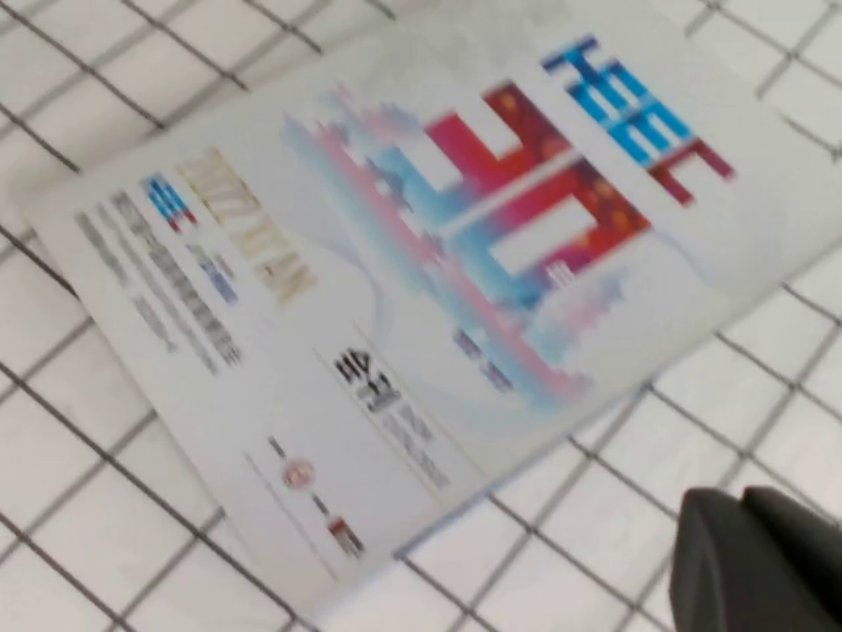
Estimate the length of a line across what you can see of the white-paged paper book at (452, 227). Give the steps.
Actual size ≈ 20.2 cm
Edge pixels: (338, 54), (580, 419)
Size in the image = √((580 − 338)² + (419 − 54)²) = 438 px
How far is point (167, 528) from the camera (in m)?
0.30
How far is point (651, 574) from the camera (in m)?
0.31
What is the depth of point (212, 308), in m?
0.32
